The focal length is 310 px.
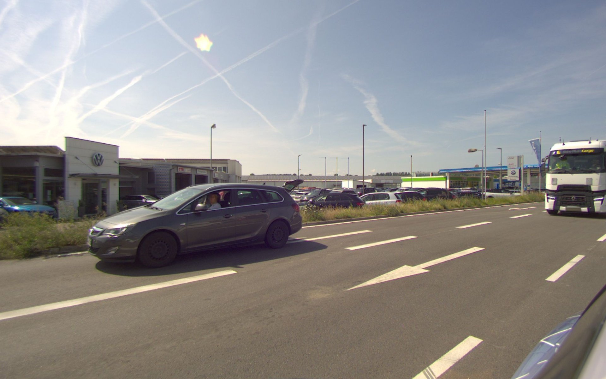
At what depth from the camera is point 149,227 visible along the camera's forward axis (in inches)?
218

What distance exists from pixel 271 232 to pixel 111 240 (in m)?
3.15

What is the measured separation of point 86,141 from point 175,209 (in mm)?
19559

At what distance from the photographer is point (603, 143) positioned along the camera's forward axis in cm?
1538

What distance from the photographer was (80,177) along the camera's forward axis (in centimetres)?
2049

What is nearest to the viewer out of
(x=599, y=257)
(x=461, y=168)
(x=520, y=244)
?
(x=599, y=257)

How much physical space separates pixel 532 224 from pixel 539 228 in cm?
163

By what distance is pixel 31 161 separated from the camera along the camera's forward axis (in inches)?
748

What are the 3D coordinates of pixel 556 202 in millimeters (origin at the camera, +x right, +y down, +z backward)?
(13527, 832, -16452)

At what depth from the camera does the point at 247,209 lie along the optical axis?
686 cm

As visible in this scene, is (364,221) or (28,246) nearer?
(28,246)

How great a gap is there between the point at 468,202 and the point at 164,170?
27.5m

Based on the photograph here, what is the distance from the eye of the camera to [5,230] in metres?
6.70

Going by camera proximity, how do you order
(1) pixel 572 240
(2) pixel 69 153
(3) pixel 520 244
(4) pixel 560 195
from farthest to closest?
(2) pixel 69 153
(4) pixel 560 195
(1) pixel 572 240
(3) pixel 520 244

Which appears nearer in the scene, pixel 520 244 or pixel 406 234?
pixel 520 244

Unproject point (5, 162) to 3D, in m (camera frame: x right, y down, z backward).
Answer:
(-18.02, -1.40, -19.26)

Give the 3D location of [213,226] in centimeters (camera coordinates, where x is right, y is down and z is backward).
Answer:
(-170, 78, -625)

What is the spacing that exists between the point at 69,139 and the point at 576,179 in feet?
95.0

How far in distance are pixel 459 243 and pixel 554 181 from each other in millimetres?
12695

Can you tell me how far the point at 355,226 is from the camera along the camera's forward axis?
11.1m

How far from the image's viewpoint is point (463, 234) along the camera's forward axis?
31.7ft

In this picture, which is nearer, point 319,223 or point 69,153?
point 319,223

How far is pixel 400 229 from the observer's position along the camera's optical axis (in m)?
10.4
